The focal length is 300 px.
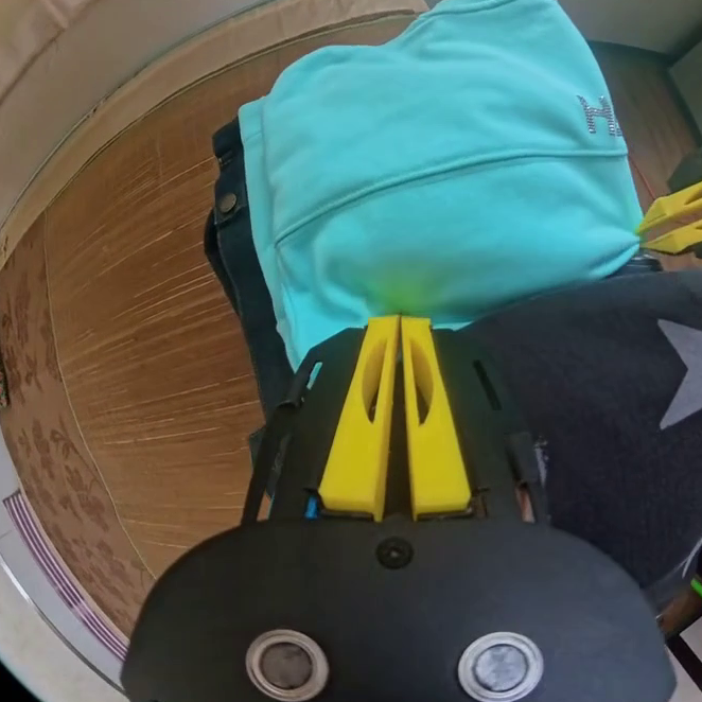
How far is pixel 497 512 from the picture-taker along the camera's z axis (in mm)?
56

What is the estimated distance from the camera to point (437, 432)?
0.247 feet

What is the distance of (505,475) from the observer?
6.2 centimetres

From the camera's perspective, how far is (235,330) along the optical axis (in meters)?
0.46

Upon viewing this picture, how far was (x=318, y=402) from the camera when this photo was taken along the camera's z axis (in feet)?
0.29

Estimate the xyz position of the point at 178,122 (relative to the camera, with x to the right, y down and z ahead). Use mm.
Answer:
(-348, -404, 415)

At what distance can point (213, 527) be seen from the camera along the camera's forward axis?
506 millimetres

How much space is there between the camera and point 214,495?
49.6 cm

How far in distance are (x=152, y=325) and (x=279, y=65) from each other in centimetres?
50.7

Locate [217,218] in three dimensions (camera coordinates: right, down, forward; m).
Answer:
(-0.116, -0.106, 0.227)

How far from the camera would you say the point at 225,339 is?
46.0cm

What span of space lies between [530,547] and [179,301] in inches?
21.78

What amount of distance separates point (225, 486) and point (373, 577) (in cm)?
53.4

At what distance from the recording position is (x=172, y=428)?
1.642ft

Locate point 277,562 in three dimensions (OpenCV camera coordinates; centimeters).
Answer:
(-1.6, 4.1, 5.1)

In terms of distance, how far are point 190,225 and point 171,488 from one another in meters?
0.48

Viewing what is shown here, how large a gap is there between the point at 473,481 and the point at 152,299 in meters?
0.59

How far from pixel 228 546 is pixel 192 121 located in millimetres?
632
